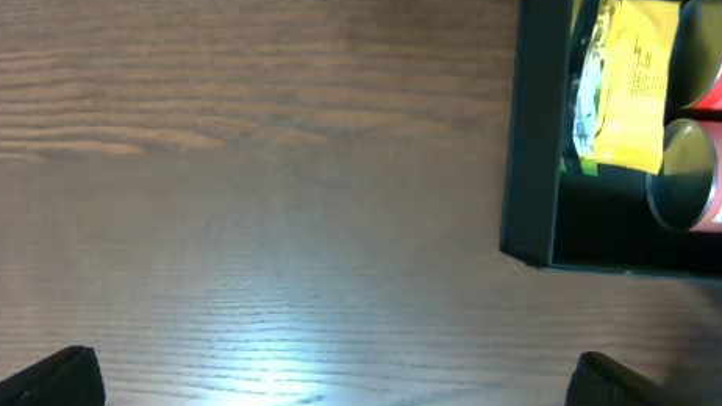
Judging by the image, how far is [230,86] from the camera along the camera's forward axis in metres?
0.356

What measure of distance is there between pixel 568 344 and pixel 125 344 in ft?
1.030

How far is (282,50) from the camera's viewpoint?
356 millimetres

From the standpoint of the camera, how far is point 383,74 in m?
0.356

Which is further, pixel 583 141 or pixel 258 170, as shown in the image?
pixel 258 170

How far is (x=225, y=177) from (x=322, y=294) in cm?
10.8

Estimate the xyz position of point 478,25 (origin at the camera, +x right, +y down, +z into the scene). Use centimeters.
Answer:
(8.1, -12.3, 35.6)

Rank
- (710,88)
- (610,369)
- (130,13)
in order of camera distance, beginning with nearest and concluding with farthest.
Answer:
(610,369) → (710,88) → (130,13)

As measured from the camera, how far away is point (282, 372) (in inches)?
14.19

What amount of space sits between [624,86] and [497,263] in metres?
0.138

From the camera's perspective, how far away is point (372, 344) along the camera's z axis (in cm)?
36.0

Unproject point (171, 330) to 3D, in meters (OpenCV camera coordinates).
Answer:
(-0.138, 0.092, 0.360)

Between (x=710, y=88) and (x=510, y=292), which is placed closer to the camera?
(x=710, y=88)

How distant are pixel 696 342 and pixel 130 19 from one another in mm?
457

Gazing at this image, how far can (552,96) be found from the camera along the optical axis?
0.292 meters

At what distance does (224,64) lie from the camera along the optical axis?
1.168 feet

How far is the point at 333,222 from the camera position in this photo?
14.11 inches

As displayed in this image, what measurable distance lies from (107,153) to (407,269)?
23.2 centimetres

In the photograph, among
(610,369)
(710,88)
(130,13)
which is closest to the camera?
(610,369)

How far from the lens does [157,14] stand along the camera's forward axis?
355 millimetres

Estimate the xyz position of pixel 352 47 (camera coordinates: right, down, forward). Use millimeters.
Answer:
(-6, -109, 356)

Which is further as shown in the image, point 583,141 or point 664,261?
point 664,261

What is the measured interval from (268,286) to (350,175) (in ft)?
0.322
